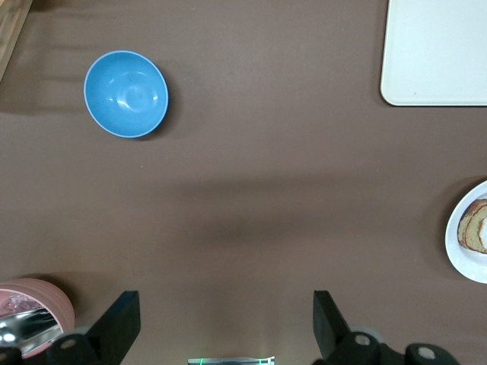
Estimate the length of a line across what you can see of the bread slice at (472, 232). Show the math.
Actual size: about 8.7 cm
Endpoints: (472, 203), (472, 249)
Apparent size = 249 - 203 = 46 px
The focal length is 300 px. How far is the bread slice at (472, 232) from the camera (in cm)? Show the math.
Depth = focal length * actual size / apparent size = 300 * 8.7 / 46 = 56.7 cm
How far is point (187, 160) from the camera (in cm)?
54.6
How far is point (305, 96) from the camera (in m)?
0.52
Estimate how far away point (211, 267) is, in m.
0.60
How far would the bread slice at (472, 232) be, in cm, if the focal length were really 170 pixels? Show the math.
Depth = focal length * actual size / apparent size = 170 * 8.7 / 46 = 32.2 cm
